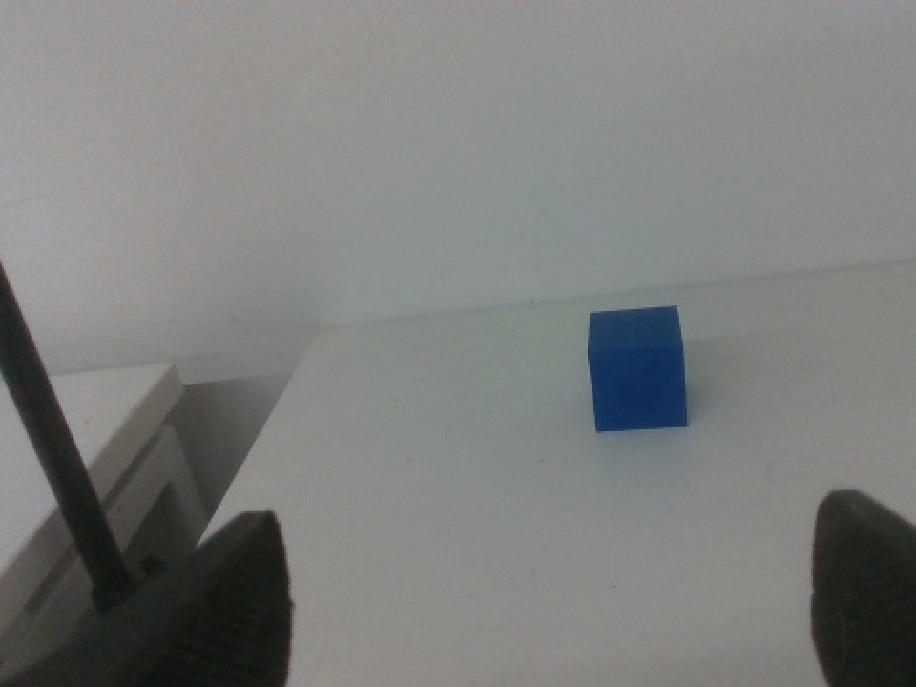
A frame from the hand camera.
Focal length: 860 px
| the blue cube grasp width (millimetres) | 49 |
